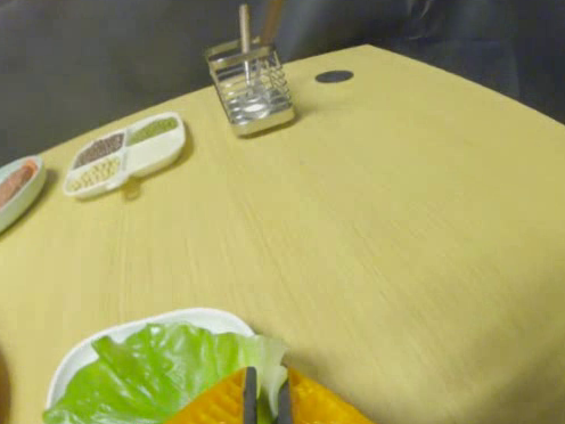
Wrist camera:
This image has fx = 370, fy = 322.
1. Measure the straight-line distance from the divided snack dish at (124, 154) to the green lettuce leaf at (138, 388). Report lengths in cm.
34.8
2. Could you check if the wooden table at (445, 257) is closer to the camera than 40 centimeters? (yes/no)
yes
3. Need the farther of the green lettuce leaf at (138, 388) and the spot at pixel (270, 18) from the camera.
spot at pixel (270, 18)
